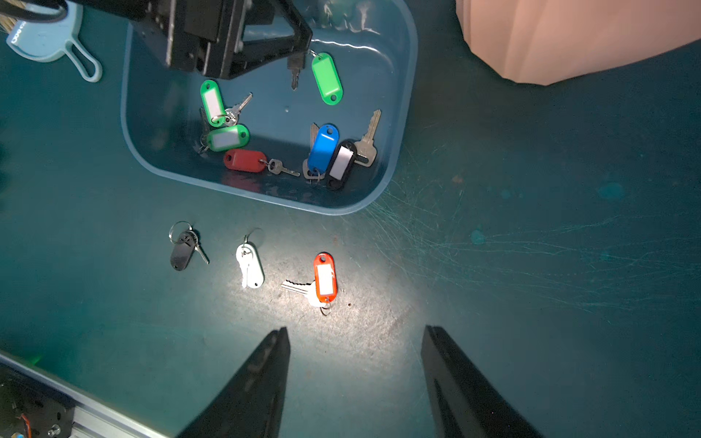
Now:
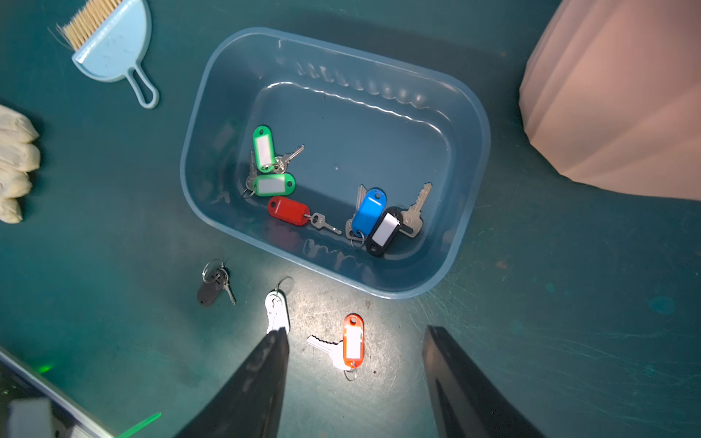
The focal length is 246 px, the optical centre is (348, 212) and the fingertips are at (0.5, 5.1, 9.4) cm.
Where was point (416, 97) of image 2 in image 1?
[352, 20]
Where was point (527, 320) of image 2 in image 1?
[486, 229]
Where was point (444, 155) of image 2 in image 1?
[390, 78]
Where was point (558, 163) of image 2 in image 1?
[496, 66]
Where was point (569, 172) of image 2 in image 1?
[507, 73]
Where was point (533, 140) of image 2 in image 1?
[472, 47]
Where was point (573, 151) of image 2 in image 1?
[498, 49]
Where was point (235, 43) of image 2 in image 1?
out of view
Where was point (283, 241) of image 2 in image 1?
[243, 185]
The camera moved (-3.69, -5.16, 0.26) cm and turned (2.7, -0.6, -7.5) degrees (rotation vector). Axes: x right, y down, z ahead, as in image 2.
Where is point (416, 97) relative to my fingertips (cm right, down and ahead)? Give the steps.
Match in image 1: (352, 20)
Lens distortion: small
With the camera's turn undone = (352, 20) rotated by (-2.7, 0.6, 7.5) degrees = (378, 40)
Parallax in y = 40 − 97 = -57 px
Pixels from centre = 40 − 212 = -172 px
Depth = (focal length × move down − pixels from centre × move ahead) / parallax = (246 × (-5.16) − (-172) × 0.26) / (-57) = (-1269.36 − (-44.72)) / (-57) = -1224.64 / (-57) = 21.5 cm
Right of the camera ≈ 5.9 cm
Down from the camera ≈ -9.4 cm
From the fingertips = (right, down, depth) − fingertips = (5.9, -9.4, 21.5) − (0.5, 5.1, 9.4) = (5.4, -14.5, 12.1) cm
If I closed now, would that point be between the fingertips? no
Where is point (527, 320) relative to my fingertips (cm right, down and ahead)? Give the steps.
Match in image 1: (486, 229)
Lens distortion: small, but non-square pixels can throw off triangulation
Depth by eye ≈ 23.1 cm
Right of the camera ≈ 16.8 cm
Down from the camera ≈ 9.5 cm
From the fingertips = (right, down, depth) − fingertips = (16.8, 9.5, 23.1) − (0.5, 5.1, 9.4) = (16.3, 4.4, 13.7) cm
If I closed now, would that point be between the fingertips? no
